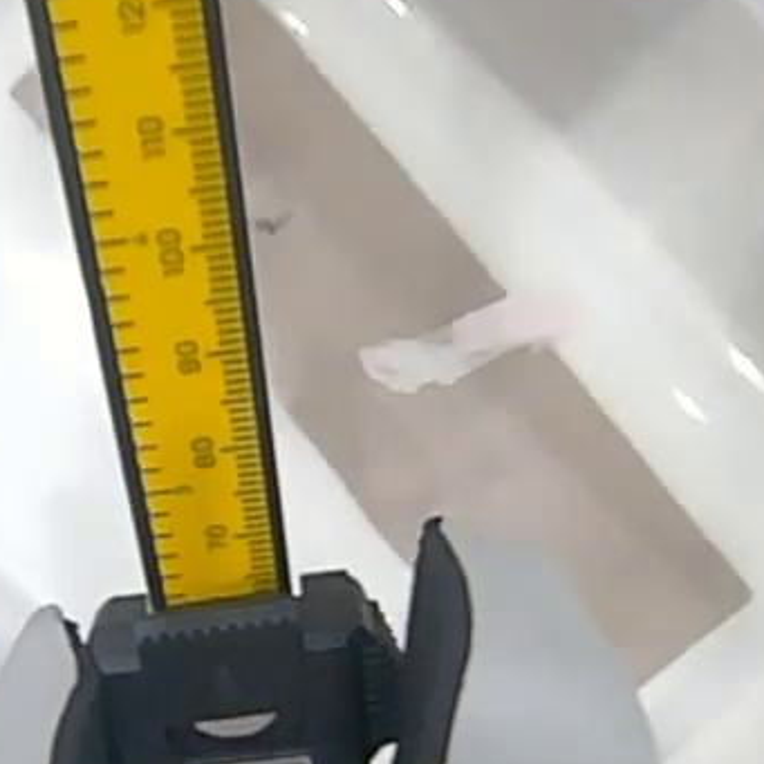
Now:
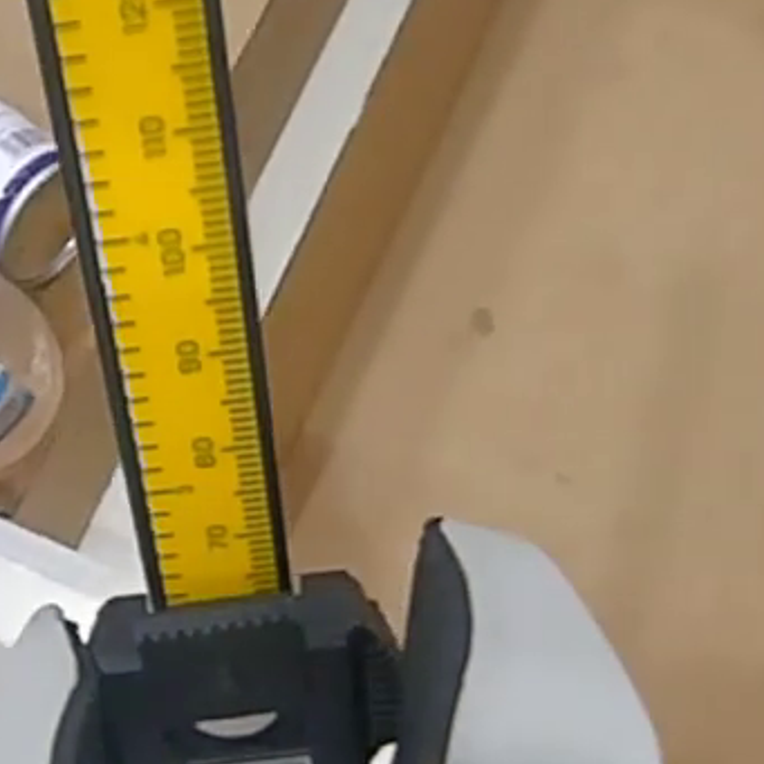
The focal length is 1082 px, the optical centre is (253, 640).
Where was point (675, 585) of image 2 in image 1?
out of view
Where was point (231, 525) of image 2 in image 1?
moved
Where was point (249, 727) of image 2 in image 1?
moved
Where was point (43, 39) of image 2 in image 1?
moved
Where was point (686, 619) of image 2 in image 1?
out of view
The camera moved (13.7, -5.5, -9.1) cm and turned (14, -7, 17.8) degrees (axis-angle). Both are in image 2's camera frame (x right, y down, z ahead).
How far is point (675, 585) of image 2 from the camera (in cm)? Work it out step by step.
In image 1: out of view, so can't triangulate
Estimated depth ≈ 32.9 cm
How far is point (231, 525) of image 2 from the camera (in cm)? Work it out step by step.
In image 1: it moved, so can't triangulate
Estimated depth ≈ 11.0 cm
